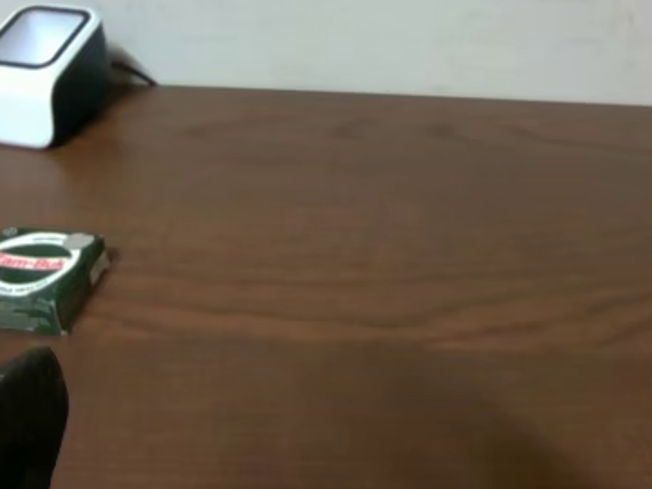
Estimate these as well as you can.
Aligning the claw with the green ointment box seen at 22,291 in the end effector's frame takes 17.6 cm to the left and 11.2 cm down.
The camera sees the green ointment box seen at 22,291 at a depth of 31.2 cm.
